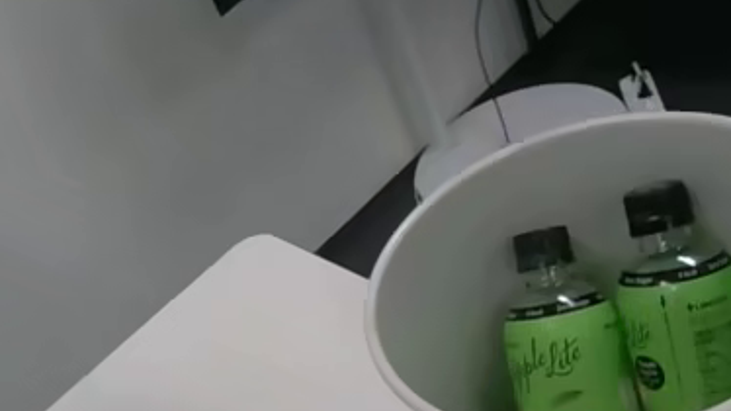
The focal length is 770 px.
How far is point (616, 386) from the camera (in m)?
0.406
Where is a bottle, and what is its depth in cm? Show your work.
Position in the image: (567, 359)
Endpoints: (505, 348), (618, 322)
Size in pixels = √((618 - 505)² + (348 - 322)²) = 116 px
Actual size ≈ 6.0 cm
Depth = focal length · actual size / size in pixels = 770 · 6.0 / 116 = 39.8 cm
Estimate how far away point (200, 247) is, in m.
1.885
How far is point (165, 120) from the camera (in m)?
1.727
